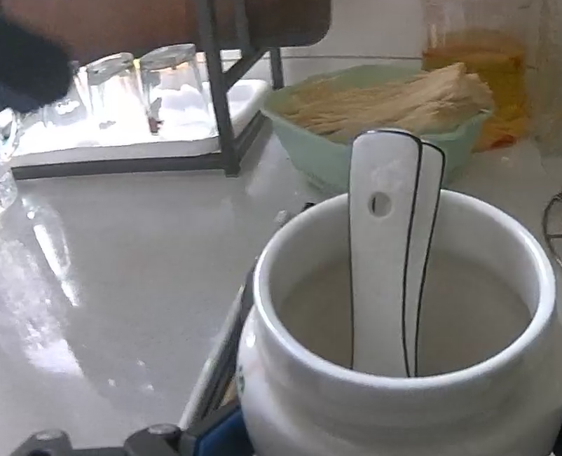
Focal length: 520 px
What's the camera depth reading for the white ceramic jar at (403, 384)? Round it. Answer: 3 inches
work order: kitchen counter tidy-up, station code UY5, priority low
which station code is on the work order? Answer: UY5
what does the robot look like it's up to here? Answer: it seems to be handling the spoons or the pot on a kitchen counter.
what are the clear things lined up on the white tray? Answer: upside-down drinking glasses
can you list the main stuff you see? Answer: pot, spoons, glasses, rack, green bowl, noodle-like sticks
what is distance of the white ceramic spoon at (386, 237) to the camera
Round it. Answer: 5 inches
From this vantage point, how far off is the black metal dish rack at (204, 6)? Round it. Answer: 14 inches
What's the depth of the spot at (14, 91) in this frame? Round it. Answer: 4 inches
